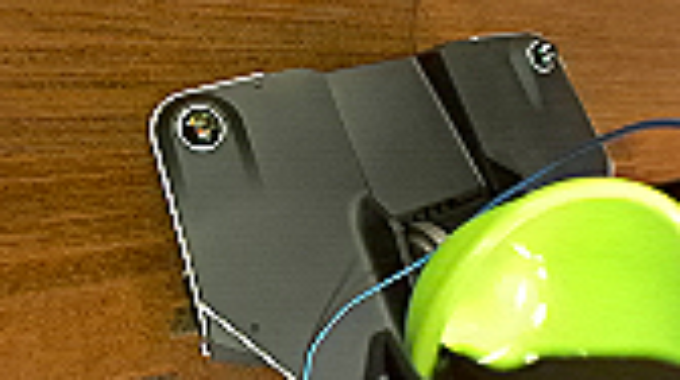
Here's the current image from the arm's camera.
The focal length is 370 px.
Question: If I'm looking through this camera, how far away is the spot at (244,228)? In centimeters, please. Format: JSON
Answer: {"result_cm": 41.8}

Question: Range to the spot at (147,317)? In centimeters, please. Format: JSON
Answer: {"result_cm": 65.1}

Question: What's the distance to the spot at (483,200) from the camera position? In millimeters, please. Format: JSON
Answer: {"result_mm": 526}

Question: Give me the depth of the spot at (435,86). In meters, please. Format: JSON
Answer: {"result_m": 0.576}

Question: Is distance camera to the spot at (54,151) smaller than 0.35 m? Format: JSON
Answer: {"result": false}

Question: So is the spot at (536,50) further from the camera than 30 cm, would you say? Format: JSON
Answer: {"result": true}

